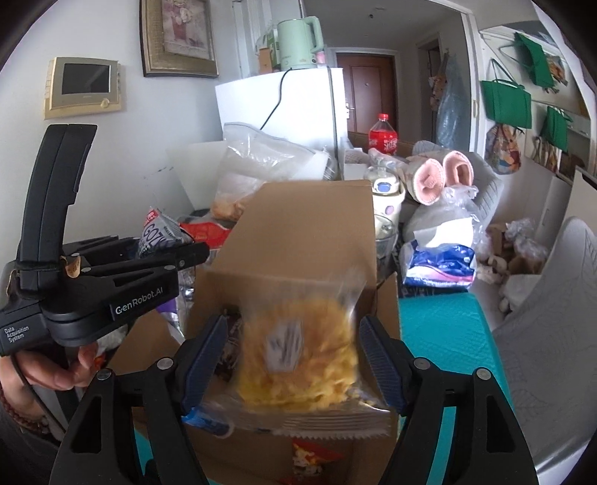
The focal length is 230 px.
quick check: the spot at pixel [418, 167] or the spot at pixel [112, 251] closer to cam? spot at pixel [112, 251]
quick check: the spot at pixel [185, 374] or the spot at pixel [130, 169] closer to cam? spot at pixel [185, 374]
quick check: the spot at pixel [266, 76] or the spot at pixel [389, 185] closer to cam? spot at pixel [389, 185]
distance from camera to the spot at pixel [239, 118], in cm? 80.1
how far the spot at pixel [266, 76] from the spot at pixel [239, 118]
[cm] 20.2
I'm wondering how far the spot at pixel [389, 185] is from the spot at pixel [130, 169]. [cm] 63.4
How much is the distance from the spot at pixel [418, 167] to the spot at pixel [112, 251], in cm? 45.5
